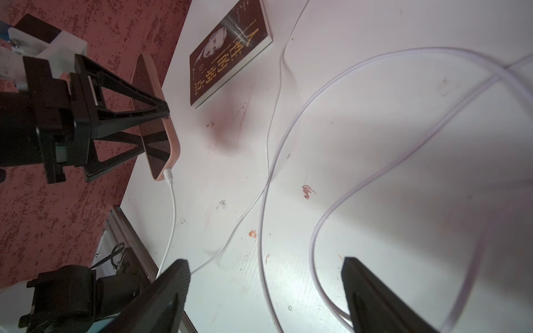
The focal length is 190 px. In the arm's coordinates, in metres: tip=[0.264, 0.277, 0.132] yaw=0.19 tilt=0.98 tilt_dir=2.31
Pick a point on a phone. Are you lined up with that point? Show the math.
Phone: pixel (158, 131)
Going straight down, the gripper lands at: (337, 251)
Offset right in the picture: about -0.161 m
Offset up in the picture: about 0.124 m
Picture right, in the arm's axes = (cos(yaw), sin(yaw)) = (cos(0.19), sin(0.19)) = (0.982, 0.189)
Picture up, in the arm's axes = (-sin(yaw), cos(yaw)) = (-0.189, 0.982)
Move = offset right * picture right + offset up * picture up = -0.161 * (0.982, 0.189) + 0.124 * (-0.189, 0.982) = (-0.182, 0.091) m
New position = tip + move = (0.264, 0.277) + (-0.182, 0.091) = (0.082, 0.368) m
Length of the move = sqrt((-0.182)^2 + 0.091^2) = 0.203 m
Lined up (within 0.02 m)? 0.203 >= 0.02, so no
